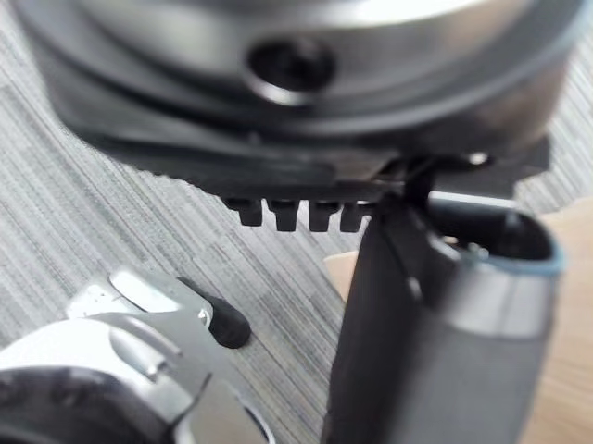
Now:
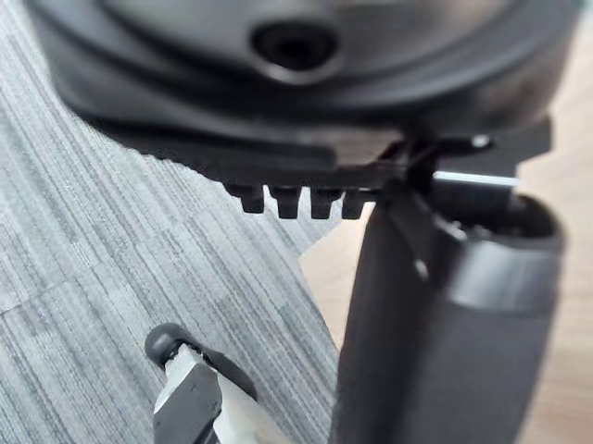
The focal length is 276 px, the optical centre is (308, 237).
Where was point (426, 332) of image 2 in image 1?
on the gripper
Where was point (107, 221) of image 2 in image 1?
[166, 241]
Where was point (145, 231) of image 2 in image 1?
[197, 245]
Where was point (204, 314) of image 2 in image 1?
[252, 308]
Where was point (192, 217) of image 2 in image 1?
[232, 229]
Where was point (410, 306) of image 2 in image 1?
on the gripper
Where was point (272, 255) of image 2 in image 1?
[301, 254]
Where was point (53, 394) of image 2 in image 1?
hidden
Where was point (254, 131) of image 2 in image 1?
moved
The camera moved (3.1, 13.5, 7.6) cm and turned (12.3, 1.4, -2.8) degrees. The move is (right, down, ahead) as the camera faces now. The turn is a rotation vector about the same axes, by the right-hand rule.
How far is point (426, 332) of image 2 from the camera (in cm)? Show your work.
In image 1: it moves with the camera, so can't triangulate
Estimated depth ≈ 4.3 cm
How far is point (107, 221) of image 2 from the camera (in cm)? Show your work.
In image 1: (166, 241)
Lens distortion: small
With the camera's turn undone = (166, 241) rotated by (-12.3, -1.4, 2.8) degrees = (152, 294)
Shift in y = 294 − 221 = 73 px
Pixels from centre = 294 − 237 = 57 px
Depth = (focal length × move down − pixels from centre × move ahead) / shift = (276 × 13.5 − 57 × 7.6) / 73 = (3726 − 433.2) / 73 = 3292.8 / 73 = 45.1 cm
